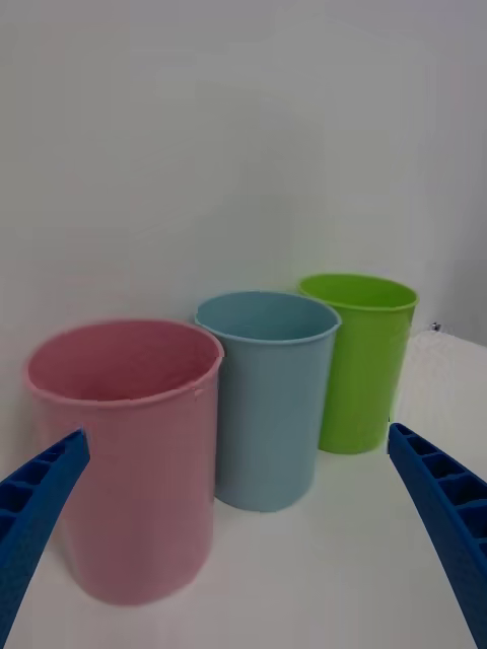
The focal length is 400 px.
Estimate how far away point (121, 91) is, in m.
0.37
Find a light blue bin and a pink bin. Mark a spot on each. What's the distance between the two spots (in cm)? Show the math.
Light blue bin: pixel (269, 395), depth ≈ 40.7 cm
Pink bin: pixel (128, 455), depth ≈ 29.8 cm
Gap across the image ≈ 11.6 cm
Depth gap = 40.7 - 29.8 = 10.9 cm
Distance = sqrt(gap across the image^2 + depth gap^2) = sqrt(11.6^2 + 10.9^2) = 15.9 cm
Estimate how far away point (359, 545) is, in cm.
43.2
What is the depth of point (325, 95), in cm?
53.2
